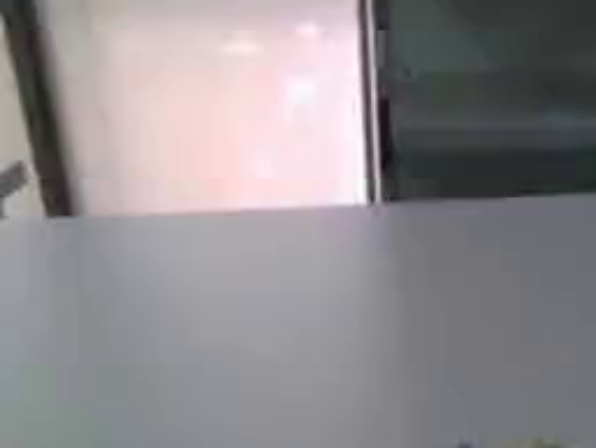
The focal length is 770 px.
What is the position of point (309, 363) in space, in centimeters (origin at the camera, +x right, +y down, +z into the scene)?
(0.7, 6.8, 37.7)

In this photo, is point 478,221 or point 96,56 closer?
point 478,221

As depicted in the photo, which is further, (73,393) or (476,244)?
(476,244)

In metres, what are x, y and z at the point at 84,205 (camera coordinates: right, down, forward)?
(-0.458, -0.037, 1.851)

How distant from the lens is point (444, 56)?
144.7 cm

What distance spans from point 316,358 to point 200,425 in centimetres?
7.0

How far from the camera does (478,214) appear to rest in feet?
1.82

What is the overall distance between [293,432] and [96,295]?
0.635ft

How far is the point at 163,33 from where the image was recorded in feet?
5.59

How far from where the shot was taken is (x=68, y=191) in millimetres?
1842

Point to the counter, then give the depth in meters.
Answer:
[420,309], 0.420 meters

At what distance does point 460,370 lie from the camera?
35.4 centimetres

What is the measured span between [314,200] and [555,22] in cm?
66.2

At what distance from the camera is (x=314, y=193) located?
69.82 inches

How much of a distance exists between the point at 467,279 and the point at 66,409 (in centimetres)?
22.6

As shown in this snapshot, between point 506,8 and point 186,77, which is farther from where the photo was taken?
point 186,77

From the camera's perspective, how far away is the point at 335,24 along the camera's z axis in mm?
1649

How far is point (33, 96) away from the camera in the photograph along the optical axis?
5.784 ft
